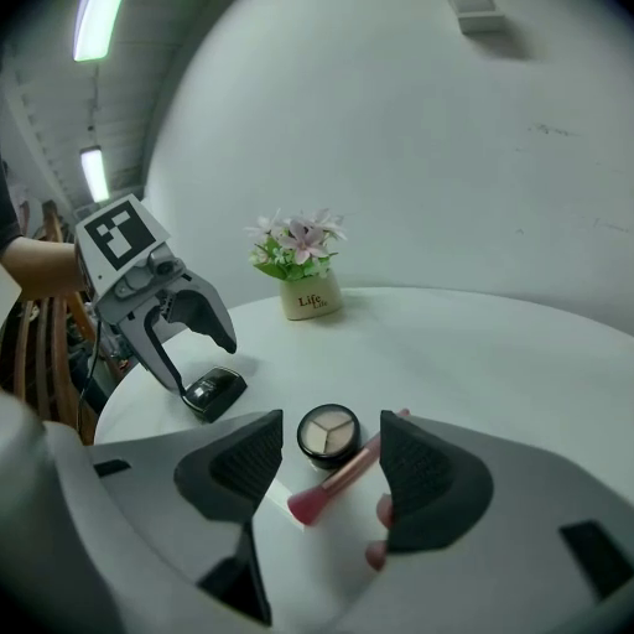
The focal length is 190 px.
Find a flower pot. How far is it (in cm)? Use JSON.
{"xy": [308, 297], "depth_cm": 33.5}
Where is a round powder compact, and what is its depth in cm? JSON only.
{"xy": [327, 435], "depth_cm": 12.9}
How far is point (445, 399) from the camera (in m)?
0.152
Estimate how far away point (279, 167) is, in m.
0.441
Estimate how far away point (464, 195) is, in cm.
25.9
